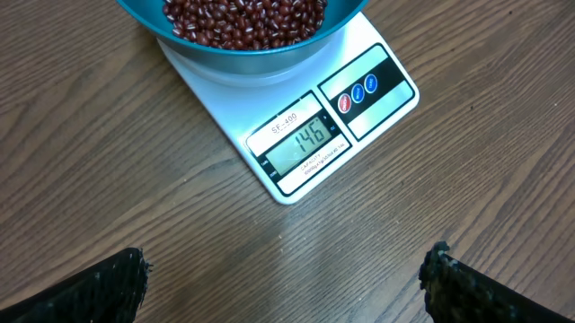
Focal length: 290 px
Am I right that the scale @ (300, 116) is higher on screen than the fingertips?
yes
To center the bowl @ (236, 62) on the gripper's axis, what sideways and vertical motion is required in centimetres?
2.7 centimetres left, then 5.2 centimetres up
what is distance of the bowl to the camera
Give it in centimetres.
15.6 centimetres
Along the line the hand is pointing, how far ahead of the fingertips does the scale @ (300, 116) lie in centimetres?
14.8 centimetres
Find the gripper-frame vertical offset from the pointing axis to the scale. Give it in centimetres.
0.5 centimetres up
